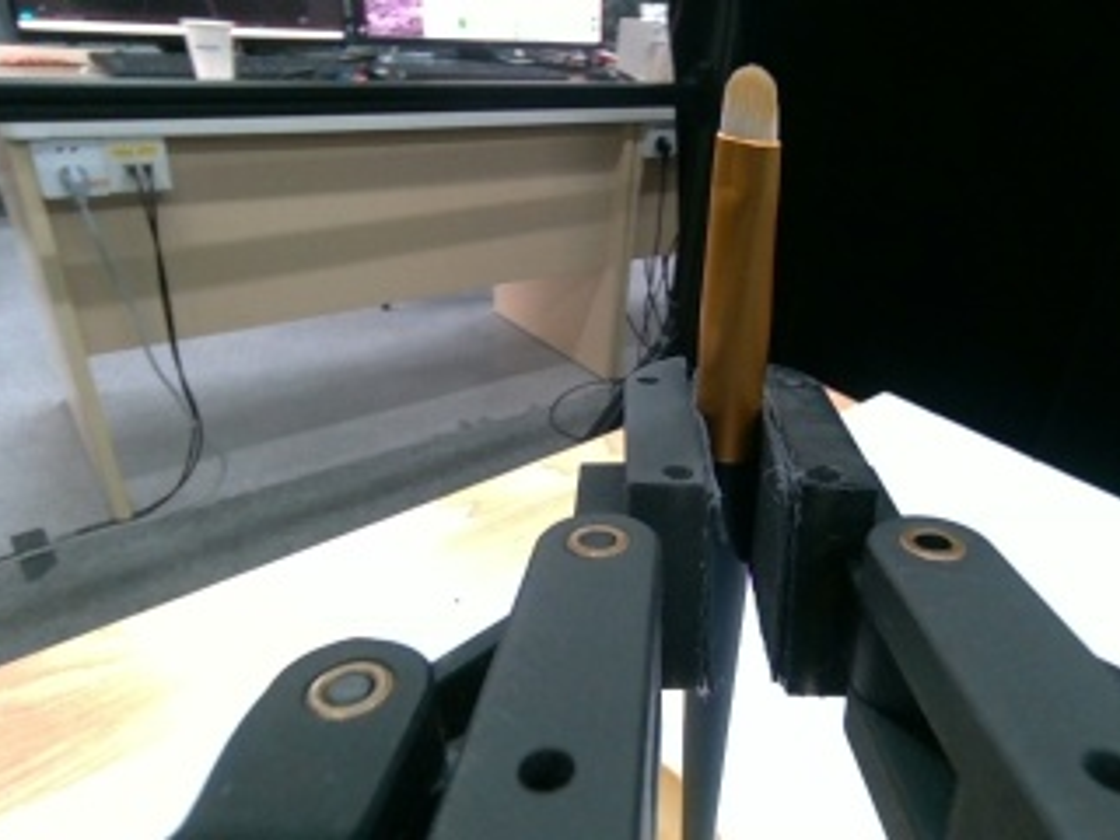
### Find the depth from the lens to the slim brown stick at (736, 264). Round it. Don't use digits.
nine centimetres

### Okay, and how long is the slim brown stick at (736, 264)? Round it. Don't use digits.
five centimetres

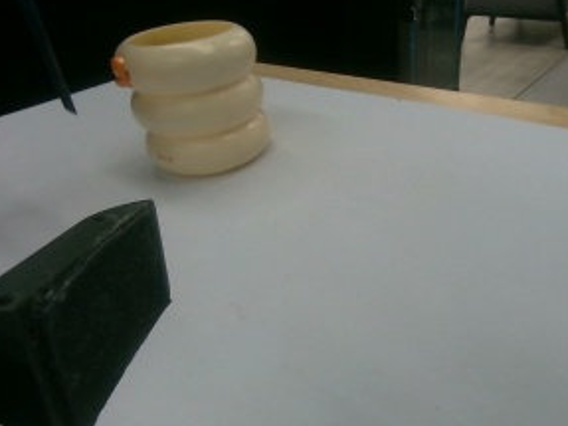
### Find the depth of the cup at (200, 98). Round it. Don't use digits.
thirty centimetres

